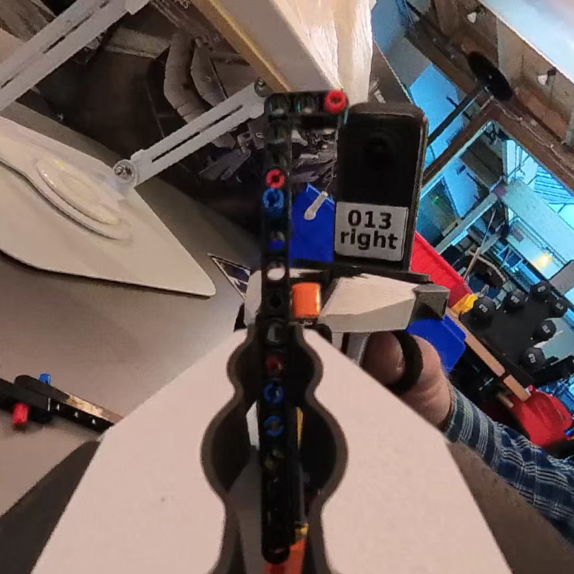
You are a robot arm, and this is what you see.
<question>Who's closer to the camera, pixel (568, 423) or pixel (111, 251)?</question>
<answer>Pretty sure it's pixel (111, 251).</answer>
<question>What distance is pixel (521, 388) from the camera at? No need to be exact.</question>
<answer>Close to 70in.</answer>
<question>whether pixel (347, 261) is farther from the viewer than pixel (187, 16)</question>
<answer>no</answer>
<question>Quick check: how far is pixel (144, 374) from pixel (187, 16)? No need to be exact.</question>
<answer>Around 15in.</answer>
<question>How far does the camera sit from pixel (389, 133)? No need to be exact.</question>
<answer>Approximately 12in.</answer>
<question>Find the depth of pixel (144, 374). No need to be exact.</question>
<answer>The camera is 11in from pixel (144, 374).</answer>
